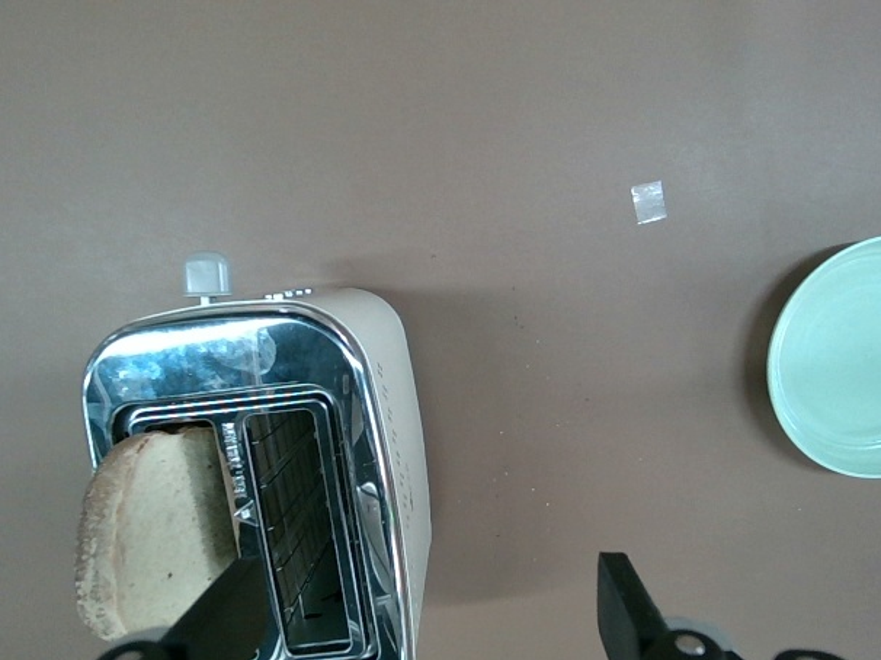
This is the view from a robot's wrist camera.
If a marble started at the blue plate at (851,337) and rolled straight toward the left edge of the photo, would it cross the photo's centre line? Answer: yes
Along the camera's left-right direction, which way would the toaster at (298,377) have to move to get closer to the slice at (156,538): right or left? Answer: left
Which of the slice at (156,538) or the toaster at (298,377) would a right-to-left scan of the image pass over first? Answer: the toaster
Measuring distance in pixels from the image's bottom edge, which of the slice at (156,538) or the toaster at (298,377) is farther? Answer: the toaster
